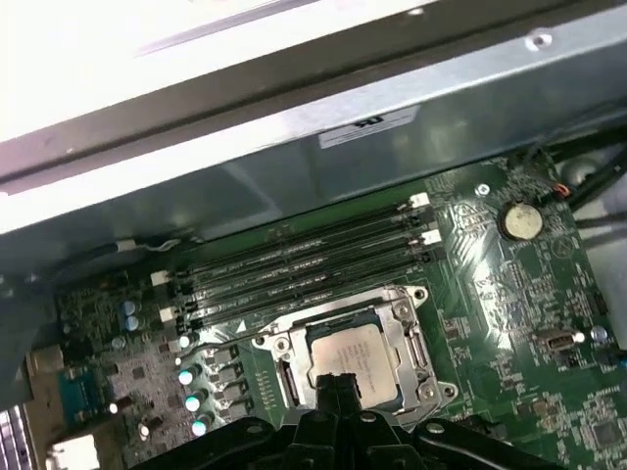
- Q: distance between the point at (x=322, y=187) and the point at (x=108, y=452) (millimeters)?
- 180 millimeters
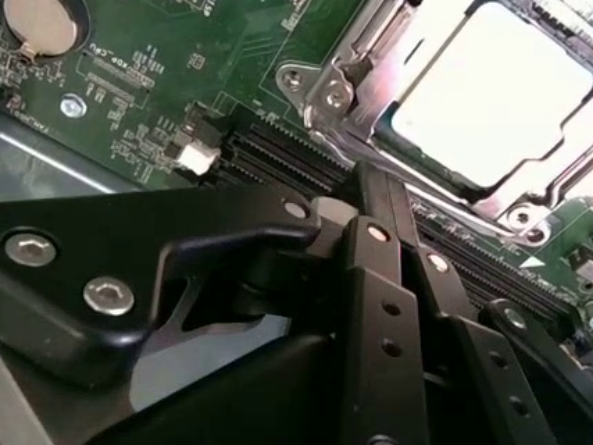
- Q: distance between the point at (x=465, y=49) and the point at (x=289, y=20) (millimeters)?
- 47 millimeters
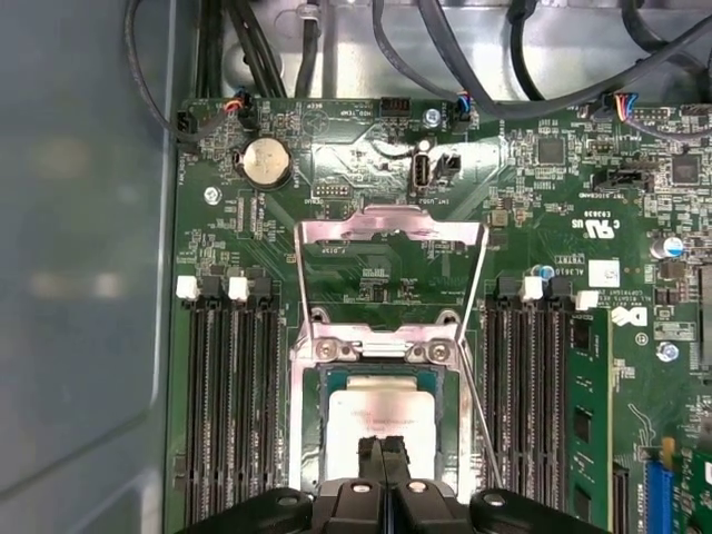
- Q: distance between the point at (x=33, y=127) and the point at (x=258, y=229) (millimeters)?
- 90 millimeters
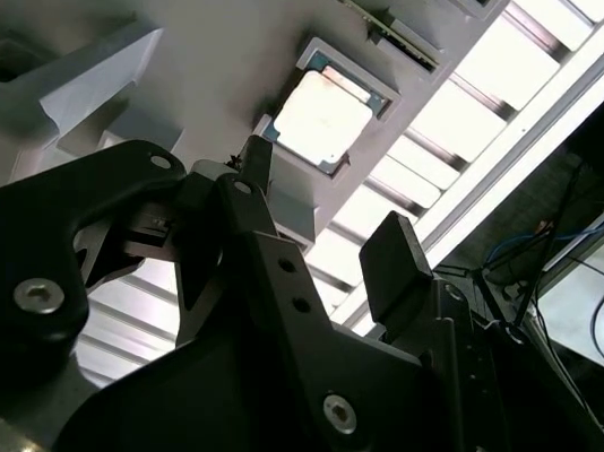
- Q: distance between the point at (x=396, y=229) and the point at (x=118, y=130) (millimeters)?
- 155 millimeters
